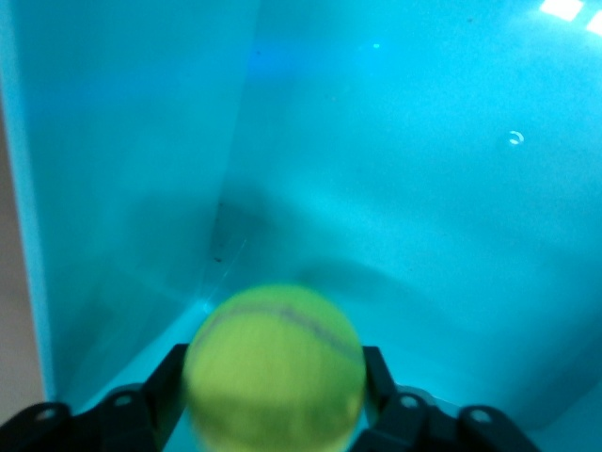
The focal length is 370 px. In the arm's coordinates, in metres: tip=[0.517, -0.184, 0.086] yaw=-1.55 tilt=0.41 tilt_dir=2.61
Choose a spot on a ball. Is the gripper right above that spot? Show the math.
Ball: pixel (275, 368)
Spot straight below the gripper: (303, 292)
Offset right in the image ~ 0.005 m, after correcting for the viewing angle (in raw pixels, the point is left of the landing spot)
Offset up in the image ~ 0.020 m, after correcting for the viewing angle (in raw pixels, the point is below the landing spot)
Image right, in the arm's axes = (cos(yaw), sin(yaw)) = (cos(-1.55), sin(-1.55)) = (0.021, -1.000)
Image up, in the arm's axes = (-sin(yaw), cos(yaw)) = (1.000, 0.021)
Move = offset right * image right + offset up * image up = 0.005 * (0.021, -1.000) + 0.020 * (1.000, 0.021) = (0.020, -0.005) m
New position = tip + move = (0.517, -0.184) + (0.020, -0.005) = (0.537, -0.189) m
Length of the move = sqrt(0.020**2 + (-0.005)**2) = 0.021 m
Lined up (within 0.02 m)? 0.021 >= 0.02, so no
